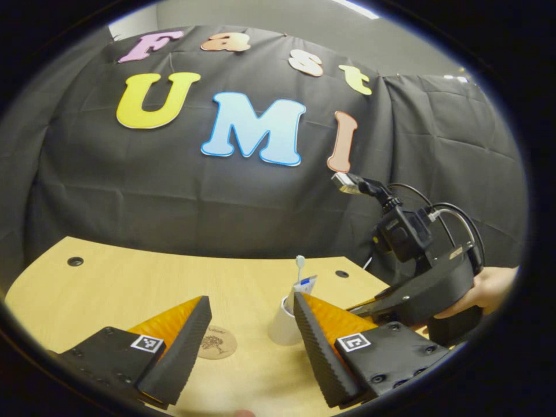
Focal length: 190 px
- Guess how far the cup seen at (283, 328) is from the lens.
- 26.8 centimeters
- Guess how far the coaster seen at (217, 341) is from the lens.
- 24.7 centimeters
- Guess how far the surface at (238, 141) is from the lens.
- 69.2 centimeters
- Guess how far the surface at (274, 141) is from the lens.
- 74.4 centimeters
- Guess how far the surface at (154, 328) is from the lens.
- 6.6 centimeters
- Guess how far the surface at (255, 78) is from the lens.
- 65.4 centimeters
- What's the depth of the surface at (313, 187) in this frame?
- 86.1 centimeters
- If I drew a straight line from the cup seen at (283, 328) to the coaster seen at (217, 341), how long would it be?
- 12.9 centimeters
